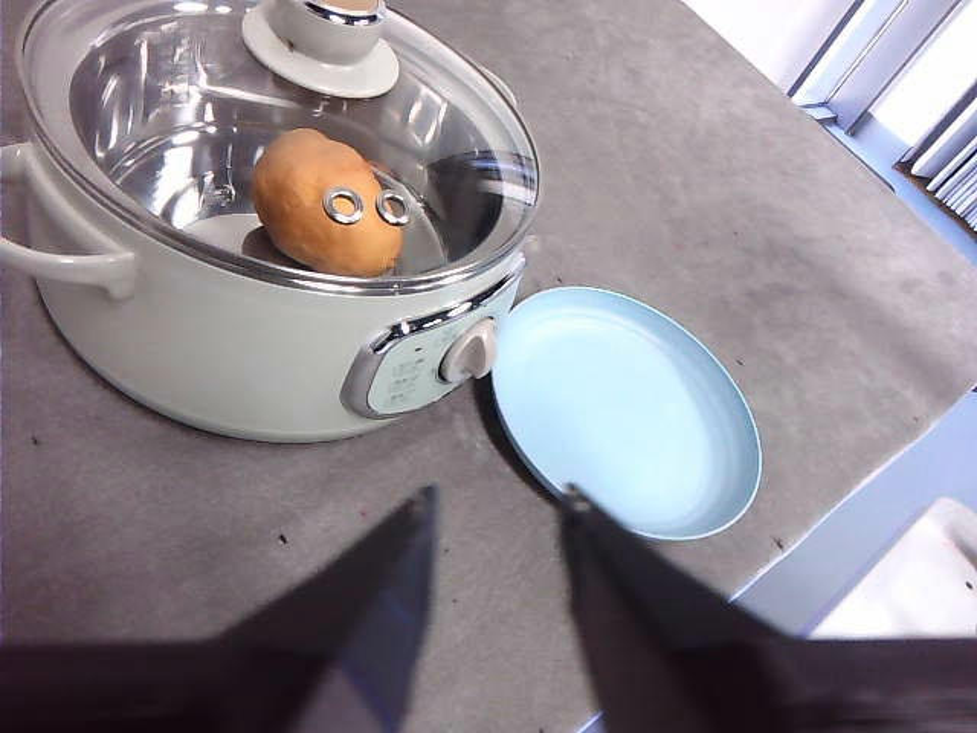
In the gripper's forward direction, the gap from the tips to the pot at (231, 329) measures 15.7 cm.
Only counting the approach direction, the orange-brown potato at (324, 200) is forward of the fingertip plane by 24.7 cm.
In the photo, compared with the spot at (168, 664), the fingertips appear higher.
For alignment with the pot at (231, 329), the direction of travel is left.
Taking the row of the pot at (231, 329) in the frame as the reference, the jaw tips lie below it.
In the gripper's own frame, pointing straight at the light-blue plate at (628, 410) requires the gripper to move down.
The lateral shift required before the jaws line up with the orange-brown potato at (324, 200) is 8.9 cm left.
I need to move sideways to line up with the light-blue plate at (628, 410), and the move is 8.9 cm right.
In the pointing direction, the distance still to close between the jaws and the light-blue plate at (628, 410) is 32.4 cm.
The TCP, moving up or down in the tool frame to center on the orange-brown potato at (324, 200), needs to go 2.7 cm up.
